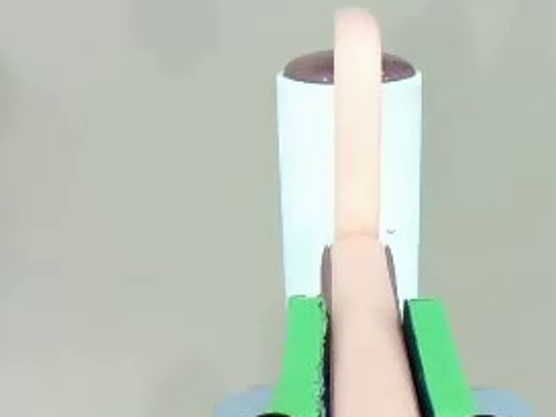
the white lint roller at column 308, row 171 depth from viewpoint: 19.8 cm
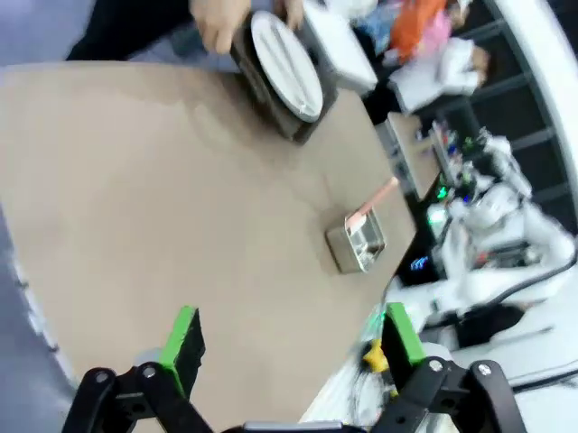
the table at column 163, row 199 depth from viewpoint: 39.7 cm
